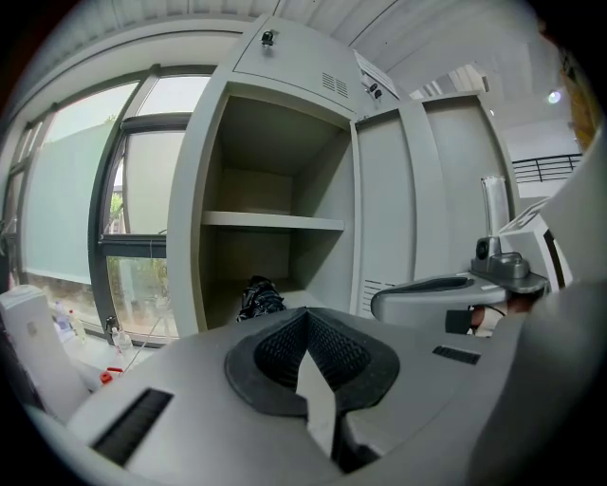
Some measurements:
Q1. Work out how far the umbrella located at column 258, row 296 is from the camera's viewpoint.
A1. 25.0 cm.

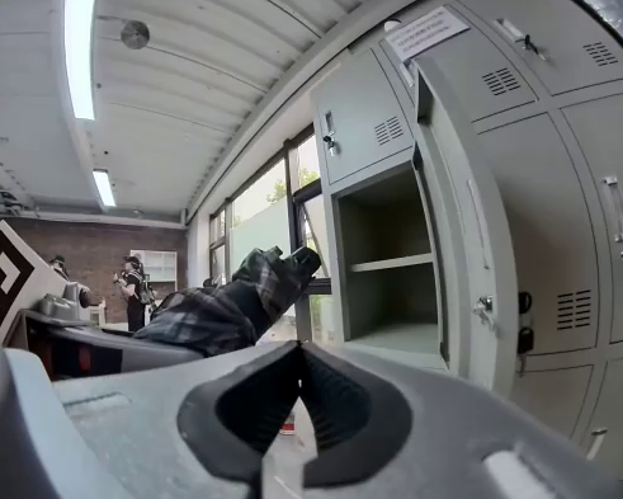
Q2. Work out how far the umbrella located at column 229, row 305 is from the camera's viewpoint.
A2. 14.4 cm.

